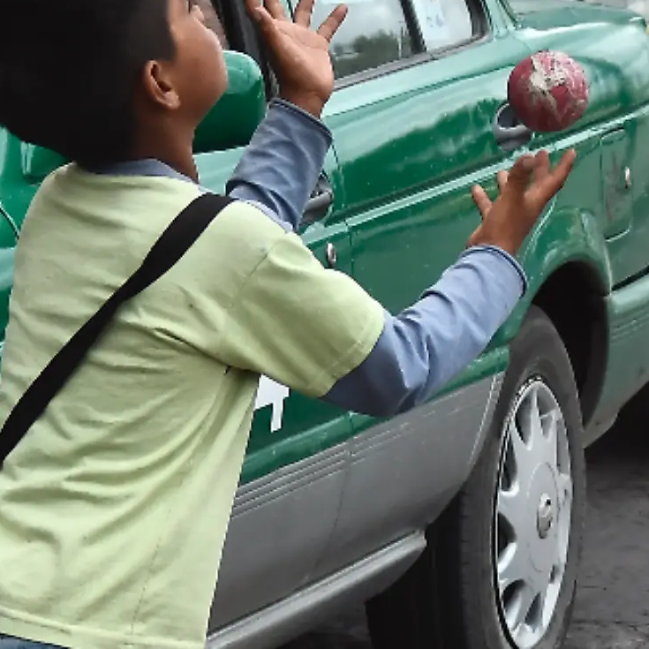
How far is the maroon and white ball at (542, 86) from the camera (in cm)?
639.3
